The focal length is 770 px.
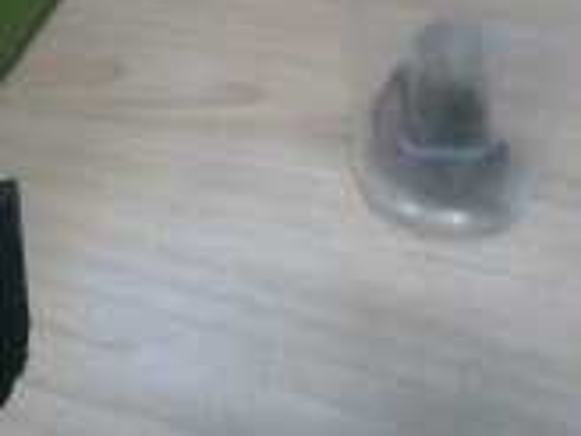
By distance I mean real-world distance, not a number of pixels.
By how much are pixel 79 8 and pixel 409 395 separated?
0.186m

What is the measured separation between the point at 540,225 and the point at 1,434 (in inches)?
5.82

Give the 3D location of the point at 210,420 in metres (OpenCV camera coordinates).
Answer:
(-0.019, 0.048, 0.183)

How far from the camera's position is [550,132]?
7.18 inches

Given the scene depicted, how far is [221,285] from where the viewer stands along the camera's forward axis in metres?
0.205

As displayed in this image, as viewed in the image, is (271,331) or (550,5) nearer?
(550,5)

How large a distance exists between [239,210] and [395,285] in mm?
49

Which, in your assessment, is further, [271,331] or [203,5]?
[203,5]

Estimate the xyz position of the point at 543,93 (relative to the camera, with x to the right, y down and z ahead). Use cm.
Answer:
(5.2, -2.6, 16.1)

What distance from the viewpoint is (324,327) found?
196 mm

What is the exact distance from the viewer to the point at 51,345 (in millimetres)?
197

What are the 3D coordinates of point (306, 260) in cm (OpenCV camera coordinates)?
(0.4, 1.1, 20.8)

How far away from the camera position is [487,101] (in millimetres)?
160

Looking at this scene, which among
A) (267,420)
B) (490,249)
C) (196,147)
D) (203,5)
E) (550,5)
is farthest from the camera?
(203,5)

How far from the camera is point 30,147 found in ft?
0.784

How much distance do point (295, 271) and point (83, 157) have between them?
79 mm

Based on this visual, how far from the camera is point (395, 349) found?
0.191 m

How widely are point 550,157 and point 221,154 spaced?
0.312 ft

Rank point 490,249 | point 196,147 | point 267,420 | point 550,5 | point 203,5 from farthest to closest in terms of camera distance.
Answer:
1. point 203,5
2. point 196,147
3. point 490,249
4. point 267,420
5. point 550,5

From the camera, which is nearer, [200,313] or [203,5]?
[200,313]

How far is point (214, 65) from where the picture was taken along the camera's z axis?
0.256 meters

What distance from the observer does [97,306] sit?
0.203m
